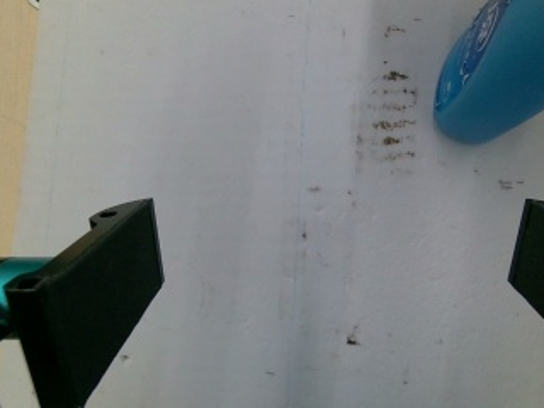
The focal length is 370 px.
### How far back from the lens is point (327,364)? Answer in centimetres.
The range from the camera to point (327,364) is 23.8 cm.

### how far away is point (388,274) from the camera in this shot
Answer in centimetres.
From the lens, point (388,274) is about 23.7 cm away.

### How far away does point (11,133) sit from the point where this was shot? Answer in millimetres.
The camera sees point (11,133) at a depth of 309 mm.

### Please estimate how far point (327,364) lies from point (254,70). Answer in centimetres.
As the crow flies, point (327,364) to point (254,70) is 20.6 cm.

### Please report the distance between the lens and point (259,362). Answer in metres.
Point (259,362) lies at roughly 0.245 m from the camera.

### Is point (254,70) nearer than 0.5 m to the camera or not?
Yes

